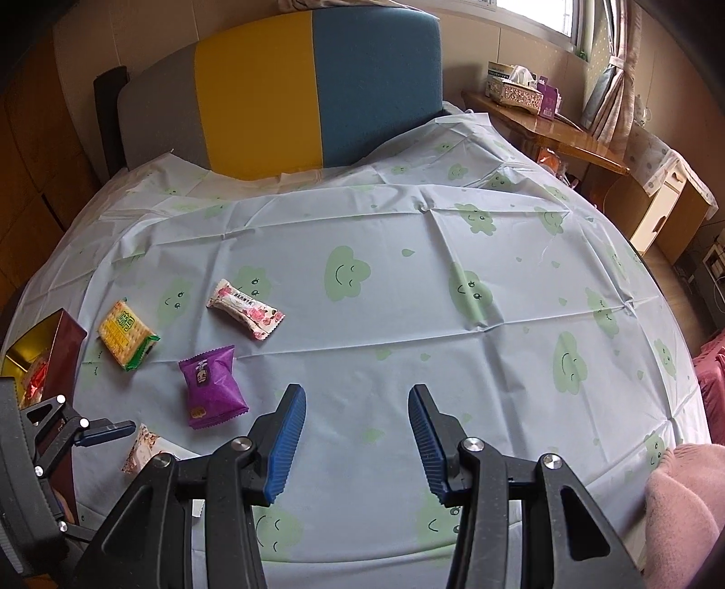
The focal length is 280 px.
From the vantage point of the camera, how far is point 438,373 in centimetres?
21.1

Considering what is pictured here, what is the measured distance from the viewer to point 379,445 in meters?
0.182

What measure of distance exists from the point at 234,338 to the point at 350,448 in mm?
138

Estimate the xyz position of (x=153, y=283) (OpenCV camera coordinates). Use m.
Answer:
(-0.248, -0.040, 0.274)

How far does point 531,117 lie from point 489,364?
3.129 feet

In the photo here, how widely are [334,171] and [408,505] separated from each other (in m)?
0.812

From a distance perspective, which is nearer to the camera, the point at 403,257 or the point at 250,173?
the point at 403,257

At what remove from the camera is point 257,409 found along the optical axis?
0.651 ft

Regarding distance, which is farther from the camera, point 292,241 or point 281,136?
point 281,136

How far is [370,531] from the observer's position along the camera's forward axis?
0.146m

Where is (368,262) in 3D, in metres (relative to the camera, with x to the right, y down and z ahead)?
(0.013, -0.054, 0.277)

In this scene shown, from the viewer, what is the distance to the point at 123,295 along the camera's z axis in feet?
0.869

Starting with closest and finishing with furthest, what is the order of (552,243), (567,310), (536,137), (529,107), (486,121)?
(567,310) < (552,243) < (536,137) < (486,121) < (529,107)

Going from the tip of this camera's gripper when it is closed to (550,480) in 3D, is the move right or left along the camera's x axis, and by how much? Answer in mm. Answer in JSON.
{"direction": "right", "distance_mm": 50}

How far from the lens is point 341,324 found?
0.784 ft

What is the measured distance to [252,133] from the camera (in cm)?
67.2

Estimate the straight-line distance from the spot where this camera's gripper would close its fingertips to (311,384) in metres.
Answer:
0.089

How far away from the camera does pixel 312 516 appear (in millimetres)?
152

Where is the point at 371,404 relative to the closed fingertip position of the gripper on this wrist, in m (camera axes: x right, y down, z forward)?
(0.010, 0.029, 0.070)

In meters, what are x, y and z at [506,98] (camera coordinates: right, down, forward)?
(0.512, -0.740, 0.622)

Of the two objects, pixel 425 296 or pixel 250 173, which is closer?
pixel 425 296

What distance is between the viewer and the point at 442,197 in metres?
0.336

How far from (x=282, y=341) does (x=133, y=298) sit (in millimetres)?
218

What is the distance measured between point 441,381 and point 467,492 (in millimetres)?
155

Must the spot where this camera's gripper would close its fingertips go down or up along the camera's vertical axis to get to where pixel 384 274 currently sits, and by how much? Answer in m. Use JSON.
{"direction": "up", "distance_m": 0.077}

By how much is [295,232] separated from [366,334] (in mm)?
156

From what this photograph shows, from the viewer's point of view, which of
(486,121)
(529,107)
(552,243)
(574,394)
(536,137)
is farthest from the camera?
(529,107)
